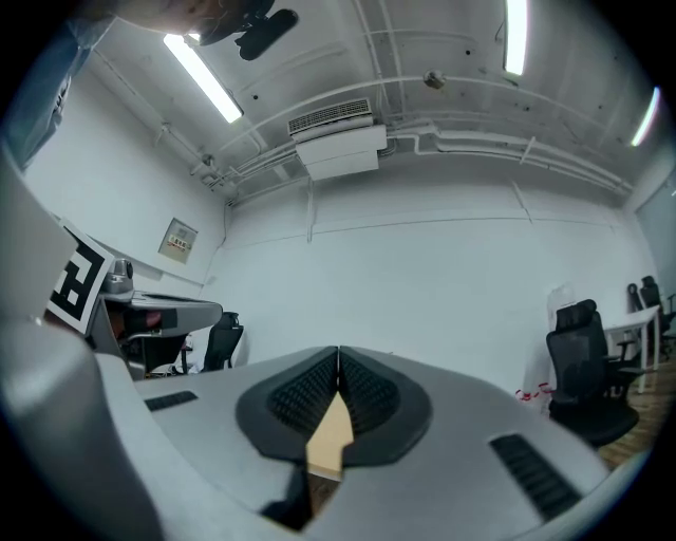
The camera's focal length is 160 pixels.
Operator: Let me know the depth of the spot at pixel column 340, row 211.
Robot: approx. 1.77 meters
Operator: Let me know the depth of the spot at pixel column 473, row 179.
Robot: approx. 1.41 meters
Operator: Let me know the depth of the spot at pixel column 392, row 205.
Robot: approx. 1.60 meters
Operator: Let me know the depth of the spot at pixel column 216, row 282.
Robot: approx. 2.01 meters
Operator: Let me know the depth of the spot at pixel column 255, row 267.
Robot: approx. 1.85 meters
